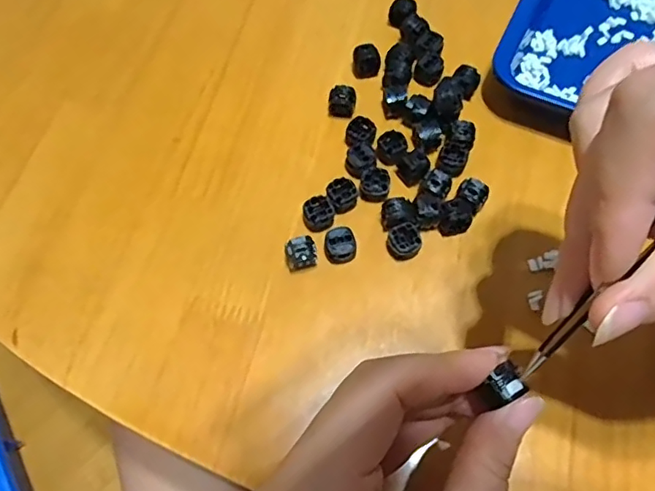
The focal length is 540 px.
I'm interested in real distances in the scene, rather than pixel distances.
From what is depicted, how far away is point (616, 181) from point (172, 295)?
0.208 meters

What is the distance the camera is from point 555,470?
0.762 feet

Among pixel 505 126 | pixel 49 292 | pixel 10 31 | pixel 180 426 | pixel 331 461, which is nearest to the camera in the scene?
pixel 331 461

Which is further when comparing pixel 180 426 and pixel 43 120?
pixel 43 120

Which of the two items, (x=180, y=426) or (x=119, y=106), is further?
(x=119, y=106)

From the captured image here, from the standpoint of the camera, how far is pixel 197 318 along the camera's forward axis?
26.5cm

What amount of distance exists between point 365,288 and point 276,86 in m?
0.138

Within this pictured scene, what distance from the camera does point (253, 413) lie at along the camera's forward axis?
24.4 centimetres

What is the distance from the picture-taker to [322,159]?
30.0 centimetres

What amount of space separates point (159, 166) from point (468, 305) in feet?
0.596

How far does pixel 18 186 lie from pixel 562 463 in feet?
1.000

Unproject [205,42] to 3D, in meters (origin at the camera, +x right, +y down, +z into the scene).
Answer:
(-0.076, -0.127, 0.341)

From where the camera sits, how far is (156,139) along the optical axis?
310mm

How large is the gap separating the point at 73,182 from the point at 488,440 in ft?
0.810

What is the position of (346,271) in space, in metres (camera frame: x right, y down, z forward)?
(0.009, 0.013, 0.274)

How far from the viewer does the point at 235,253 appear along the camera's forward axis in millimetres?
280

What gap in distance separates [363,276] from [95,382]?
13.6 cm

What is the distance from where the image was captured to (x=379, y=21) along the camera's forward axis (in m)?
0.345

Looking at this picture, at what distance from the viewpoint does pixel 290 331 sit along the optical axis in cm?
26.1

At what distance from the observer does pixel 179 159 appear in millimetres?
305

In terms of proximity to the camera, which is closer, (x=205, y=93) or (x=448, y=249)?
(x=448, y=249)

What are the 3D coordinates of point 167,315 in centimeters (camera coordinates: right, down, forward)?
(-7.8, 3.4, 26.6)

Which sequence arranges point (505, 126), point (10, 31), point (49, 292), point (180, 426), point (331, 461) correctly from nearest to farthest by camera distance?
point (331, 461), point (180, 426), point (49, 292), point (505, 126), point (10, 31)
